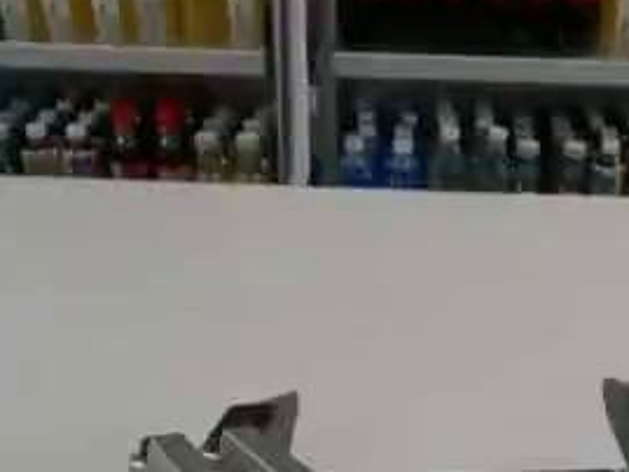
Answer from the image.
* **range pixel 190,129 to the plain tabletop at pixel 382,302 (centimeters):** 100.1
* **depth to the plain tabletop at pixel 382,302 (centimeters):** 46.1
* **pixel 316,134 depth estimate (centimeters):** 128.5
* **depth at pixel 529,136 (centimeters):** 133.9
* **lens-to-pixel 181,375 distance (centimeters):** 40.5
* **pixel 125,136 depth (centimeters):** 138.2
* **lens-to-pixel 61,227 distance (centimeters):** 56.4
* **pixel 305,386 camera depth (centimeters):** 39.2
